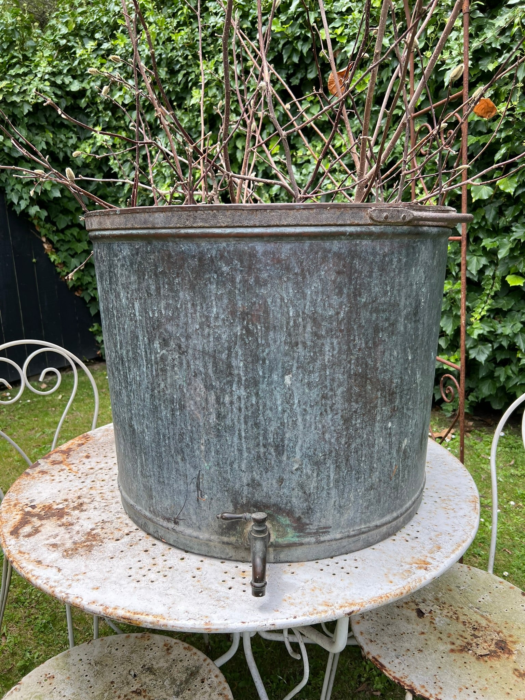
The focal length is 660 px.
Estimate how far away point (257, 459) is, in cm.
91.2
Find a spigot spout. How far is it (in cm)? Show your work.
Position in the image: (255, 547)
Edge pixels: (248, 513), (264, 594)
Apparent span = sqrt((264 - 248)**2 + (594 - 513)**2) = 83 px
True span ~ 11.0 cm
Distance from the camera = focal length * true span / apparent span = 660 * 11.0 / 83 = 87.5 cm
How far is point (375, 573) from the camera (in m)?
0.923
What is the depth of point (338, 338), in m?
0.884
